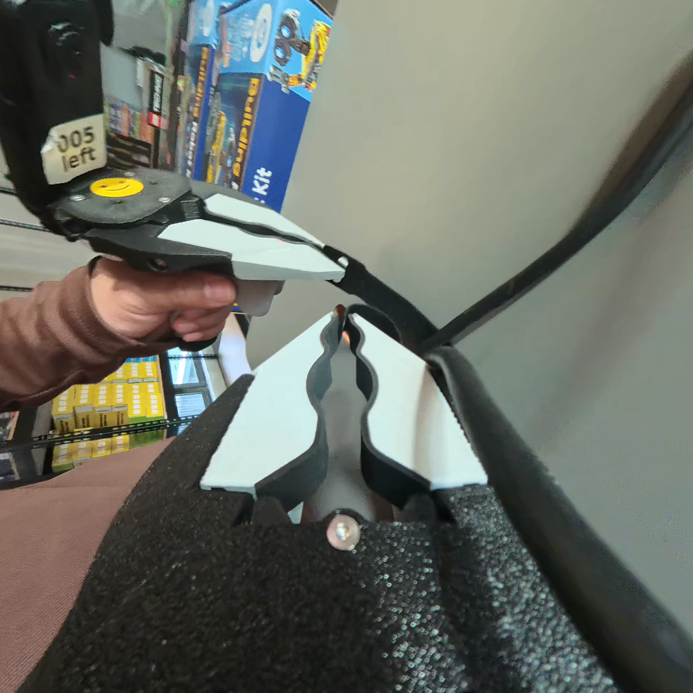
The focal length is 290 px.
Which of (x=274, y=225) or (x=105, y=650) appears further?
(x=274, y=225)

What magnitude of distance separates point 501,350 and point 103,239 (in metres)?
0.203

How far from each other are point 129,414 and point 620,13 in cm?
178.4

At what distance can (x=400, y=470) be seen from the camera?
0.067 m

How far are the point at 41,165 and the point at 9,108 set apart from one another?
2.3 centimetres

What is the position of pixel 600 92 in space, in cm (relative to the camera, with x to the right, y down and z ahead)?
(9.4, -9.4, 10.8)

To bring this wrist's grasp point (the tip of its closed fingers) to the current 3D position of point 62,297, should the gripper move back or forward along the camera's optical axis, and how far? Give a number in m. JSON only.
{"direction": "forward", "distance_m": 0.037}

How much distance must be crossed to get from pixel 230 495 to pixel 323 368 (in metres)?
0.049

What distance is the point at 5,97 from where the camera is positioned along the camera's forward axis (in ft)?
0.409

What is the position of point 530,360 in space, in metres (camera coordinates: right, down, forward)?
(0.080, 0.006, 0.126)

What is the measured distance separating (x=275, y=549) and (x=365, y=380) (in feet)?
0.202

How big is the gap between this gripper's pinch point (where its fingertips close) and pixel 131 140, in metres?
2.683

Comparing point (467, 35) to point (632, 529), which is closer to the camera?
point (632, 529)

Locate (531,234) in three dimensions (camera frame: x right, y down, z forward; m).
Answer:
(0.080, -0.049, 0.126)

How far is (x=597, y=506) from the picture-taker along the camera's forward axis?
10.8 cm

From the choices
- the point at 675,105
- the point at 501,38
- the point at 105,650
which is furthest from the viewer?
the point at 501,38

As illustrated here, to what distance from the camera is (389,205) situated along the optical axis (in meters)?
0.192

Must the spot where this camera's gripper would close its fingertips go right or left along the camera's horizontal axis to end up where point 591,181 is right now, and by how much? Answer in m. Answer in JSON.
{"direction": "right", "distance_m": 0.093}

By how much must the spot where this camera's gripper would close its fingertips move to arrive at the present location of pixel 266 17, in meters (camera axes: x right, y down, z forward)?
(-0.072, -0.285, 0.112)

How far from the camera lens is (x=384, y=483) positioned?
0.236ft

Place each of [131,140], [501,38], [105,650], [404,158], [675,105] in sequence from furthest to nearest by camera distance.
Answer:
1. [131,140]
2. [404,158]
3. [501,38]
4. [675,105]
5. [105,650]

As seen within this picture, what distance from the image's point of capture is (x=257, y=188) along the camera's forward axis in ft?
1.063

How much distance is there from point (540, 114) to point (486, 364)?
4.31 inches

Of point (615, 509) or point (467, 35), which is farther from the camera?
point (467, 35)

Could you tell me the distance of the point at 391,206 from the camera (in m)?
0.191

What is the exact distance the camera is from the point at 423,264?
0.559 ft

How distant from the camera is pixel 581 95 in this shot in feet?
0.369
